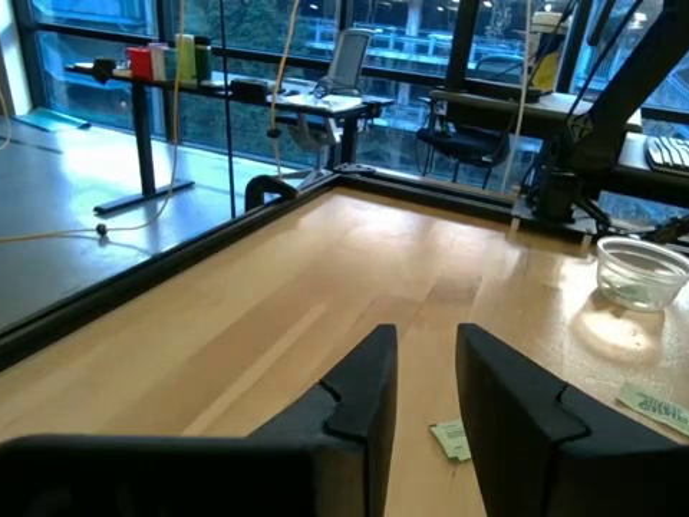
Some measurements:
Q1. Which is nearer in depth, the spot at (96, 187) or the spot at (501, 280)? Return JSON.
A1. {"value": "spot at (501, 280)"}

Q2. Tell me: the spot at (335, 193) or the spot at (511, 272), which is nearer the camera? Return JSON.
A2. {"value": "spot at (511, 272)"}

Q3. Could you estimate how far the spot at (577, 345) is from the camera (inches)? Return JSON.
A3. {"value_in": 16.7}

